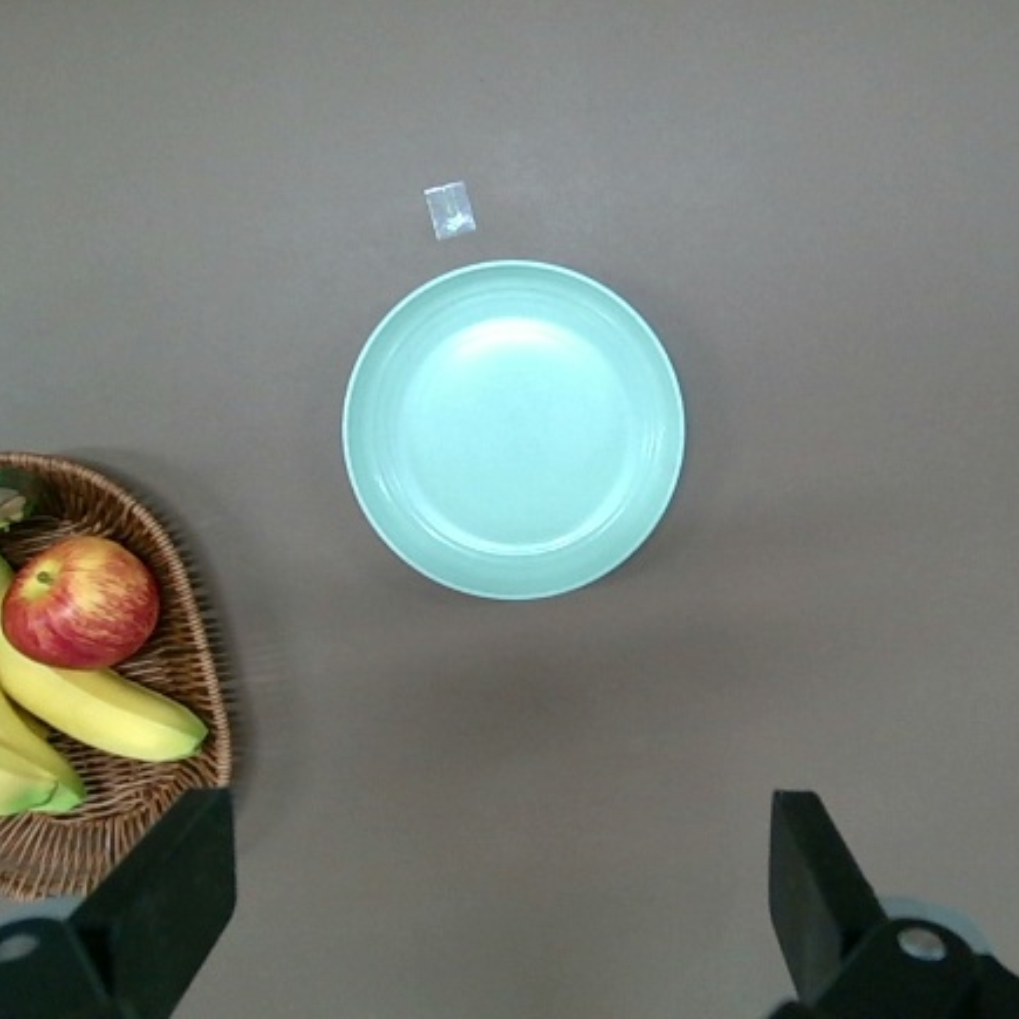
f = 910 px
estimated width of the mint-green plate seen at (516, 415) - 19.7cm.
